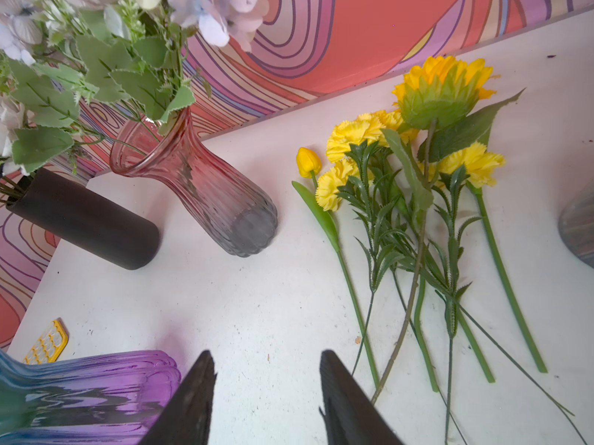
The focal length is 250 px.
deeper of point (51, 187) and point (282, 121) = point (282, 121)
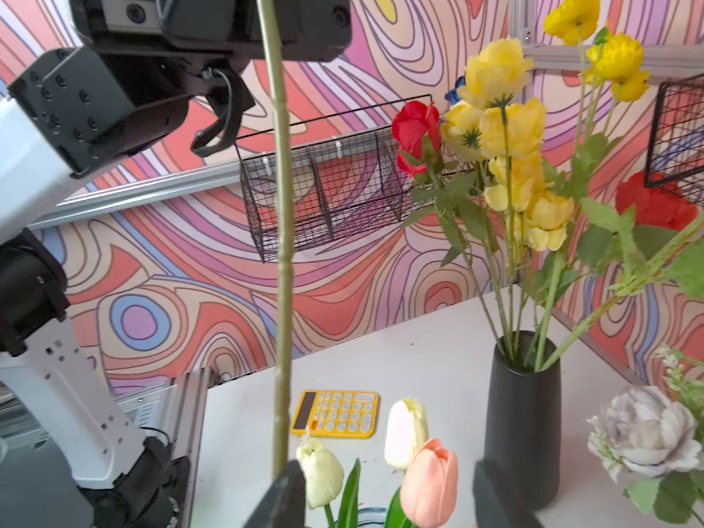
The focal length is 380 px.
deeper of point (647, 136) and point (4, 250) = point (647, 136)
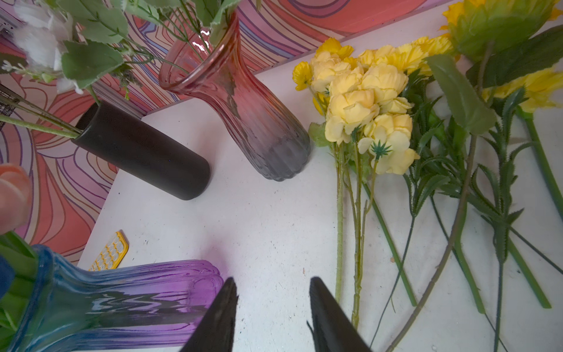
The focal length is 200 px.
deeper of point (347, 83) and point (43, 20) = point (347, 83)
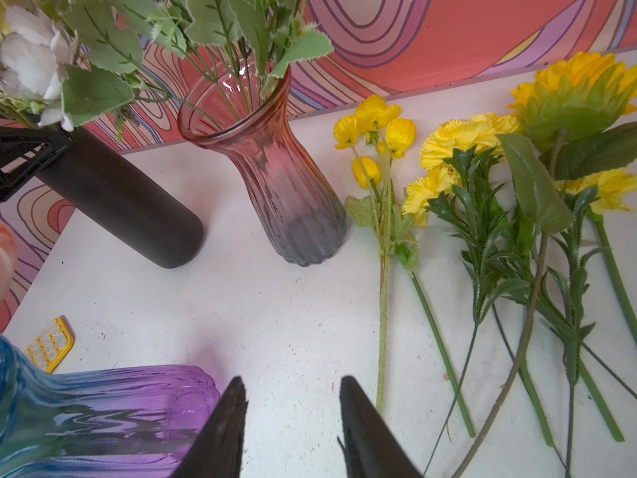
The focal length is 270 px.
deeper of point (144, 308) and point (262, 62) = point (144, 308)
